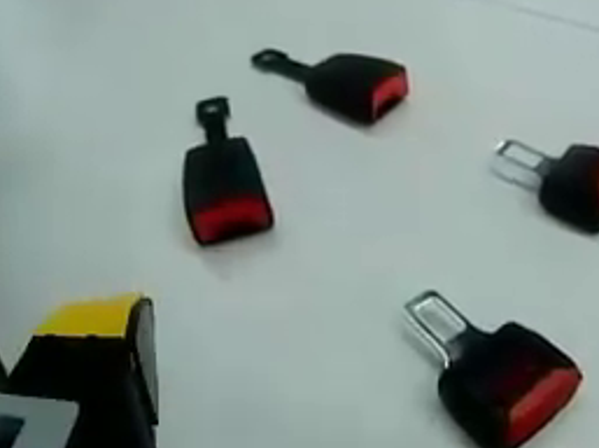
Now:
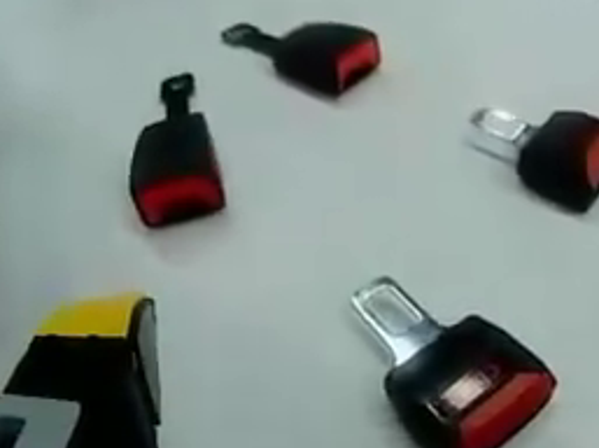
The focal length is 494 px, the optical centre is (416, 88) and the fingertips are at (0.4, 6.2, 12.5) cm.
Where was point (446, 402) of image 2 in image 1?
[497, 394]
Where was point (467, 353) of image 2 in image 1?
[510, 354]
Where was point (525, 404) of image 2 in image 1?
[558, 396]
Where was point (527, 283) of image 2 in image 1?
[551, 295]
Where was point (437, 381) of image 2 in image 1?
[486, 377]
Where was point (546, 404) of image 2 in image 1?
[573, 397]
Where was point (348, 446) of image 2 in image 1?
[402, 438]
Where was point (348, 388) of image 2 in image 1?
[402, 387]
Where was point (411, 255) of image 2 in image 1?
[449, 272]
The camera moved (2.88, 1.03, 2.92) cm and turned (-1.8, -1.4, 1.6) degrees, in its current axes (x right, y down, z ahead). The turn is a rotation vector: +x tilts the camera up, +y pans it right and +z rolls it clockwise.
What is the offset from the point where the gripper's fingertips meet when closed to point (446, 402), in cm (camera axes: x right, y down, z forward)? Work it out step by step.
Match in image 1: (497, 394)
Lens distortion: too large to triangulate
Estimated depth: about 13.8 cm
Right of the camera: about 1.0 cm
Down from the camera: about 10.3 cm
Offset = (right, down, depth) - fingertips = (1.0, 10.3, 13.8) - (0.4, 6.2, 12.5) = (0.6, 4.1, 1.3) cm
Would closing now pinch that exact spot? no
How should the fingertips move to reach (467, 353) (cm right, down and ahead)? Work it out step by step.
Match in image 1: (510, 354)
Lens distortion: too large to triangulate
Estimated depth: about 15.6 cm
Right of the camera: about 1.8 cm
Down from the camera: about 9.4 cm
Offset = (right, down, depth) - fingertips = (1.8, 9.4, 15.6) - (0.4, 6.2, 12.5) = (1.4, 3.2, 3.1) cm
Would closing now pinch that exact spot? no
